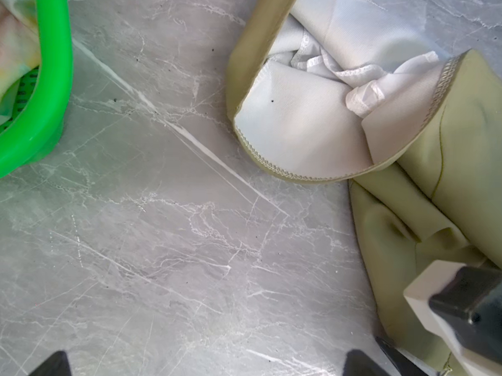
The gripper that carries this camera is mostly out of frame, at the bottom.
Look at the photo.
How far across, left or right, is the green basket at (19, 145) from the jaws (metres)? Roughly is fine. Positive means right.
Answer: -0.09
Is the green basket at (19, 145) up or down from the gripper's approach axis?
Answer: up
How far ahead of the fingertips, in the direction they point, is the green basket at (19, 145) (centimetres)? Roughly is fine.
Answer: 8
